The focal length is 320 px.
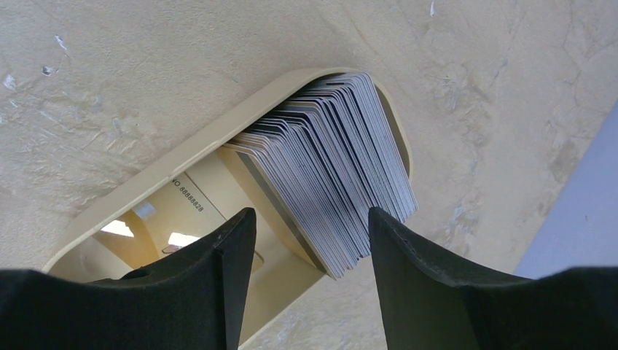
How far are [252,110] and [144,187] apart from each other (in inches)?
2.21

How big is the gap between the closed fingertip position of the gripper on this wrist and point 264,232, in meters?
0.058

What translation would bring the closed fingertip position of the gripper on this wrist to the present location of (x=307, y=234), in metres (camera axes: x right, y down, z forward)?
(-0.002, 0.010, -0.002)

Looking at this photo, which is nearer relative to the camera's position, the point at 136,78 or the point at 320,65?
the point at 136,78

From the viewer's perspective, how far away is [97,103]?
14.4 centimetres

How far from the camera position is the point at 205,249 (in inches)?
3.65

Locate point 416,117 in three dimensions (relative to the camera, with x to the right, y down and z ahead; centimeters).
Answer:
(7.4, -4.6, 23.0)

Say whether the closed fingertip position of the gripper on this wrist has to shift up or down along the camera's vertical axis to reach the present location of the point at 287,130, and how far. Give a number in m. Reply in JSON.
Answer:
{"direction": "up", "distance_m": 0.035}

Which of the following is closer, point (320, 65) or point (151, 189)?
point (151, 189)

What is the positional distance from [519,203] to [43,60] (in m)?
0.393

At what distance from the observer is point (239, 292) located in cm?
11.5

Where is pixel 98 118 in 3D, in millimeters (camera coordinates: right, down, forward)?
(-101, -29, 145)

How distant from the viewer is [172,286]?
6.2cm

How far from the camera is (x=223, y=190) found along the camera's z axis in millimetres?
180

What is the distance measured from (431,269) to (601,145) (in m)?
0.432

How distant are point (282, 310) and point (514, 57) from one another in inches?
10.37

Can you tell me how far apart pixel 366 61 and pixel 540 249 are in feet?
1.104

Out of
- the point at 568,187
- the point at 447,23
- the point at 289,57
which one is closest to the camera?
the point at 289,57

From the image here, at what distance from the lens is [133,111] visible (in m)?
0.151

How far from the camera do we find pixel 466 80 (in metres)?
0.241

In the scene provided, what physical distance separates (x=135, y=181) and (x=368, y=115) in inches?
4.50

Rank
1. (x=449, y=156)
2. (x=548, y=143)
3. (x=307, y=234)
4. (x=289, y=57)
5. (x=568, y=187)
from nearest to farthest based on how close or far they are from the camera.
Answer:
(x=307, y=234) < (x=289, y=57) < (x=449, y=156) < (x=548, y=143) < (x=568, y=187)

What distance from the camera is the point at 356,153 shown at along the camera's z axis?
144 mm

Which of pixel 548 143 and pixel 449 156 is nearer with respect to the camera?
pixel 449 156

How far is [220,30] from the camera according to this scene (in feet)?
0.512

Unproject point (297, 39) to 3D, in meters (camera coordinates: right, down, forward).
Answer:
(-0.010, -0.078, 0.174)

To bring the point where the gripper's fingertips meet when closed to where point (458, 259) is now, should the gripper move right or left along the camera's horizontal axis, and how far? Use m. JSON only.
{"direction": "right", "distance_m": 0.040}
